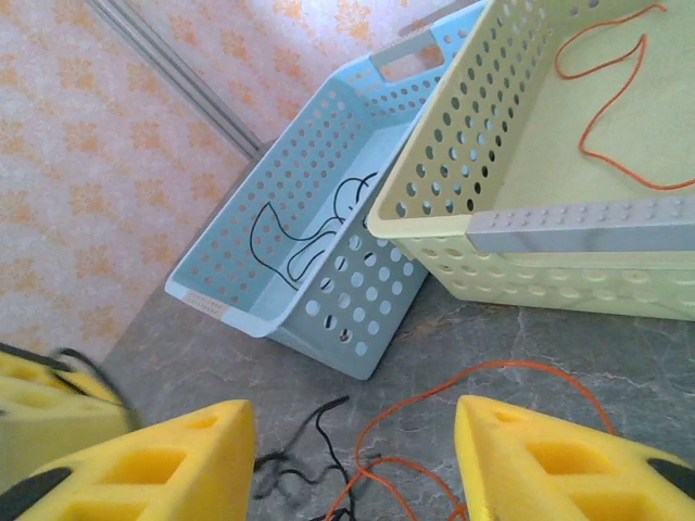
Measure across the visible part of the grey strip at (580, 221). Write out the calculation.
Real size ≈ 1.6 cm
Edges: (580, 204), (580, 250)
Size in the image = 250 − 204 = 46 px
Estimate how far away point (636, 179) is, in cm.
22.5
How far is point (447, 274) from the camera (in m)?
0.228
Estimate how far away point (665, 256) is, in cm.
14.1
